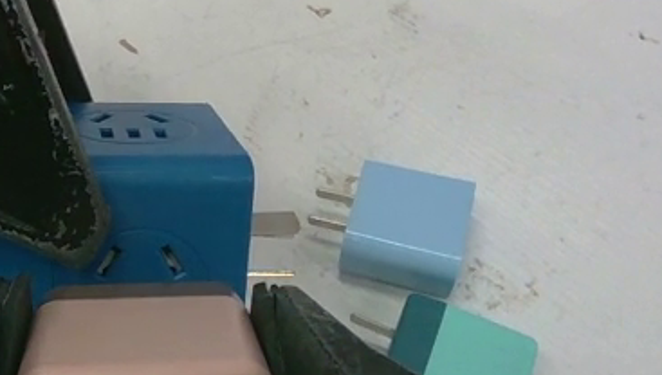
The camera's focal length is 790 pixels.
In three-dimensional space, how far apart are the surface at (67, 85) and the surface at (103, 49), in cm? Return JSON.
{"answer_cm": 17.0}
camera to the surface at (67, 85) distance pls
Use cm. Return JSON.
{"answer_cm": 20.4}
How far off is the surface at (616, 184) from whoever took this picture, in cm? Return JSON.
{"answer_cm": 34.1}
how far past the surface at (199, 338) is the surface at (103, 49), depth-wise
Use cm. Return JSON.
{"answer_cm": 24.3}
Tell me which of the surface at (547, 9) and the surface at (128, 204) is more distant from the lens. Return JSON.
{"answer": "surface at (547, 9)"}
